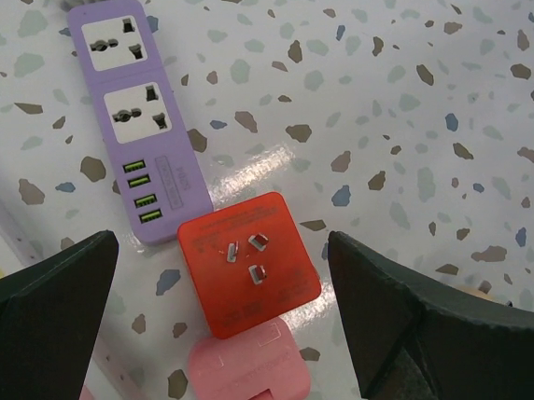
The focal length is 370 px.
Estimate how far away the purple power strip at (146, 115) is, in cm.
22.3
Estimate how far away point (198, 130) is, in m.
0.26
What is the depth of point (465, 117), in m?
0.30
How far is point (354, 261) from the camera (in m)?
0.12
